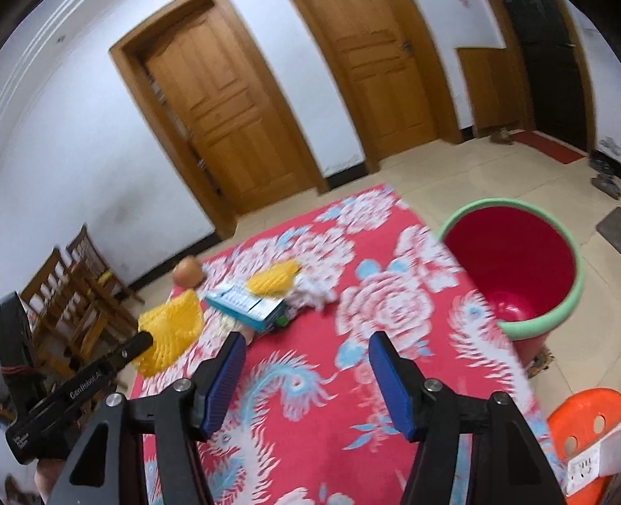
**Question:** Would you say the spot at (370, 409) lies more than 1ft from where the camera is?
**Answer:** No

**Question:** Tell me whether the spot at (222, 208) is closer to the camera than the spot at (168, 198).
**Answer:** No

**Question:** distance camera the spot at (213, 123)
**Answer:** Roughly 5.9ft

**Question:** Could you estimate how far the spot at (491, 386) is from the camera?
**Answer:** Roughly 0.5ft

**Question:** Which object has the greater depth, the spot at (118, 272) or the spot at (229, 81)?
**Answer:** The spot at (118, 272)

